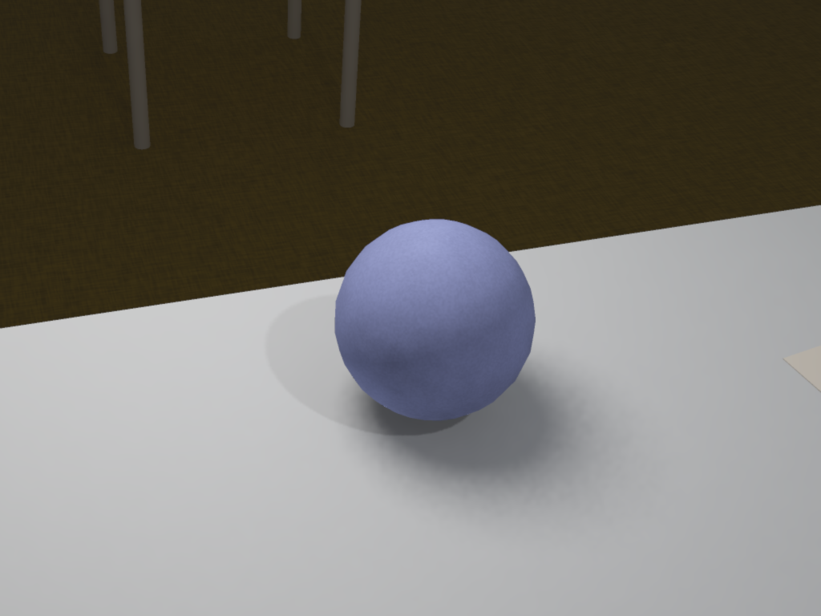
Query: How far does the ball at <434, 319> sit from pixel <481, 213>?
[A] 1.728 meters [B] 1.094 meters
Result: [A]
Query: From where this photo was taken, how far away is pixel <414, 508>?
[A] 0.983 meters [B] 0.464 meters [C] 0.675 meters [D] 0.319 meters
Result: [D]
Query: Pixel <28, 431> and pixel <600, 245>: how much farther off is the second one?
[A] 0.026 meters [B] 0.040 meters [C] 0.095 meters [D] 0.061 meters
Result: [C]
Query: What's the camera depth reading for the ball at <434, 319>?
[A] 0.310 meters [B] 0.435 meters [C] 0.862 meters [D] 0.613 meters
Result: [A]
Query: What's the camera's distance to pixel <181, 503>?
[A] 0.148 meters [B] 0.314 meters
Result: [B]
